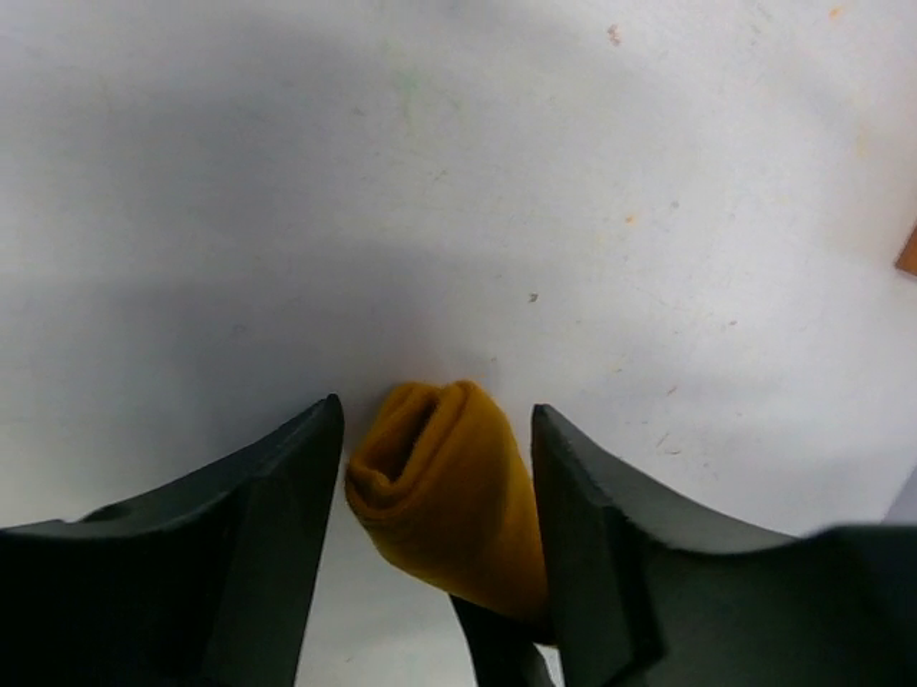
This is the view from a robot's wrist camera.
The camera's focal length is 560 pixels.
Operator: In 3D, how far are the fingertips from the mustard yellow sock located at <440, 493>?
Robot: Distance is 2.3 cm.
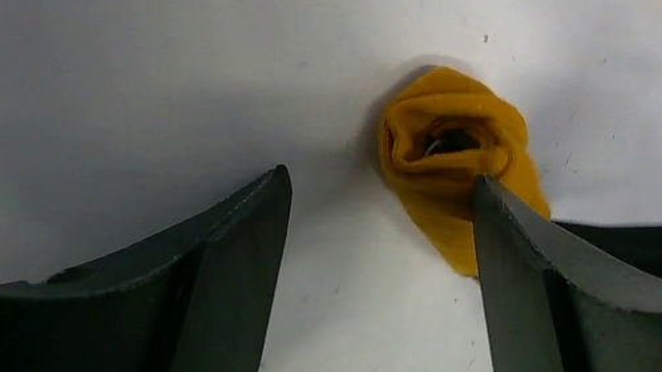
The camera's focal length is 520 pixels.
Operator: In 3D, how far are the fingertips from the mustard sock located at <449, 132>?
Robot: Distance is 3.9 cm.
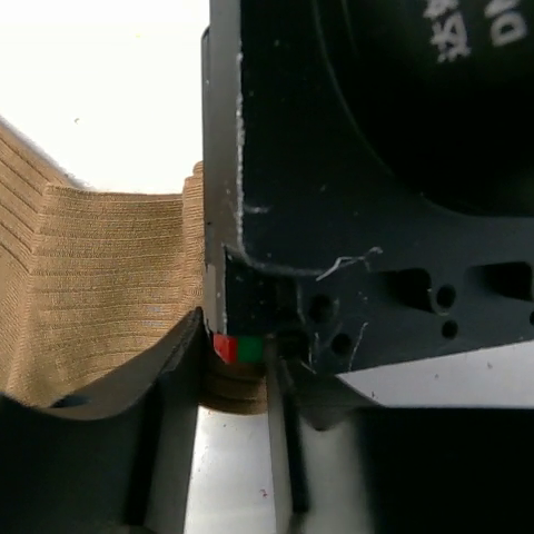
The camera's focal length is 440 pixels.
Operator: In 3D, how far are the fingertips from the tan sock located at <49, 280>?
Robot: Distance is 7.8 cm.
